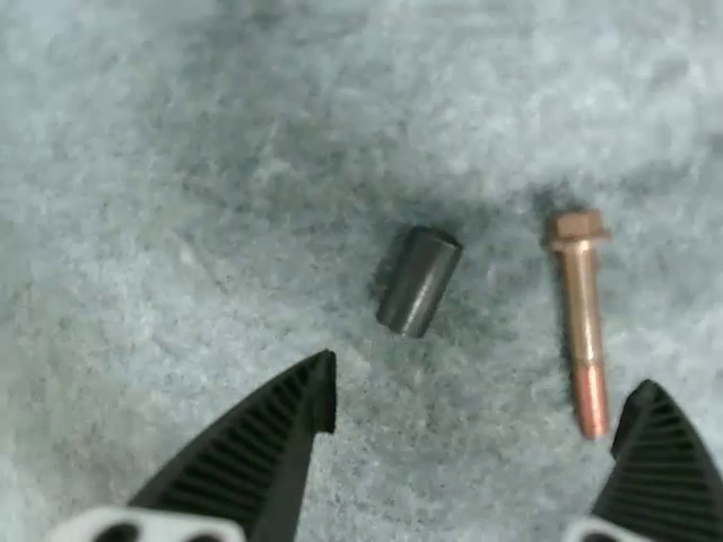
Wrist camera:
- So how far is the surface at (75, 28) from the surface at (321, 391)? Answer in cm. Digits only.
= 18.4
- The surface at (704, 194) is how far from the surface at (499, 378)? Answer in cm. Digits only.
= 8.3
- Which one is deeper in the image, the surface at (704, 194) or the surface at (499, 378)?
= surface at (499, 378)
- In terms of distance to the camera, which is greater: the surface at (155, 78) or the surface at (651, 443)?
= surface at (155, 78)
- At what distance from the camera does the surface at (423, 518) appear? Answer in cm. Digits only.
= 18.9
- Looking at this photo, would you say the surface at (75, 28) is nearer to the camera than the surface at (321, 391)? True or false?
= false
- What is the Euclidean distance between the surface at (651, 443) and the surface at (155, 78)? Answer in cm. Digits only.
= 19.7
